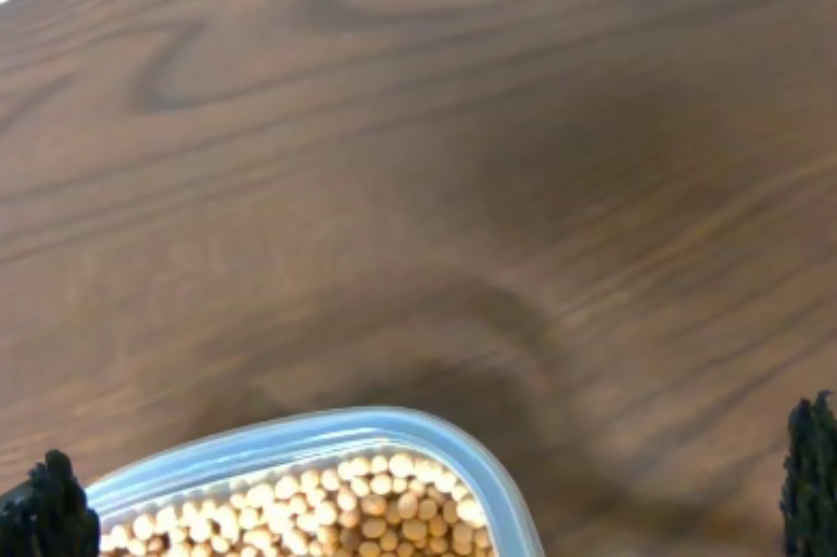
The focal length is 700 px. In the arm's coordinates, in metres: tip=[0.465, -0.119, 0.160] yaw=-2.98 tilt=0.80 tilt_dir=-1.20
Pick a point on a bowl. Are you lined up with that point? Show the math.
Bowl: at (216, 465)
Spot straight below the gripper: (490, 514)
Error right in the image ≈ -0.079 m
Error up in the image ≈ 0.013 m
Image right, in the arm's axes = (cos(yaw), sin(yaw)) = (cos(-2.98), sin(-2.98)) = (-0.987, -0.161)
Image up, in the arm's axes = (-sin(yaw), cos(yaw)) = (0.161, -0.987)
Move = error right * image right + error up * image up = -0.079 * (-0.987, -0.161) + 0.013 * (0.161, -0.987) = (0.080, 0.000) m
New position = tip + move = (0.465, -0.119) + (0.080, 0.000) = (0.545, -0.119) m
Distance to move = sqrt(0.080^2 + 0.000^2) = 0.080 m
Lined up (within 0.02 m)? 0.080 >= 0.02, so no
